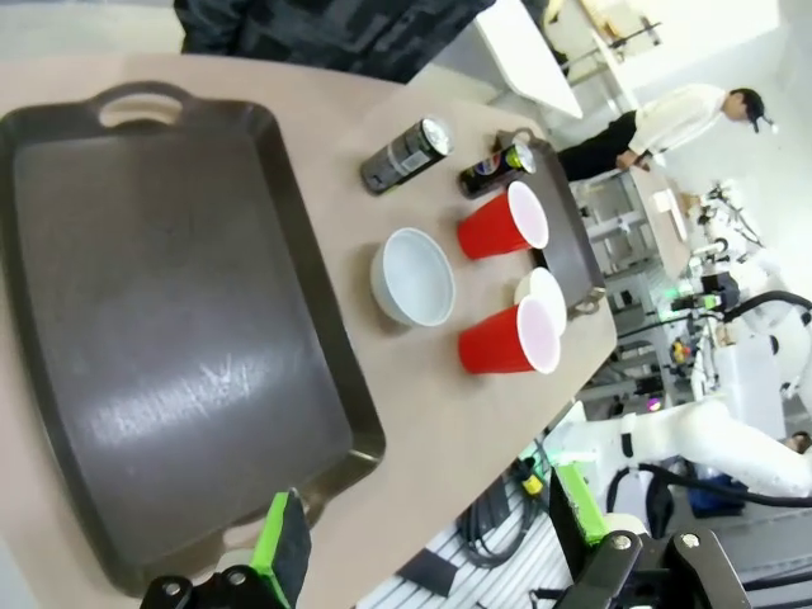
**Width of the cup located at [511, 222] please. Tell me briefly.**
Approximately 3.0 inches.

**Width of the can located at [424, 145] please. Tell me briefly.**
Approximately 1.9 inches.

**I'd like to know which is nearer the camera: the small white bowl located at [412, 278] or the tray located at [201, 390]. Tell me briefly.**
Looks like the tray.

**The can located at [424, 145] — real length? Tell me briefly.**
5.0 inches or so.

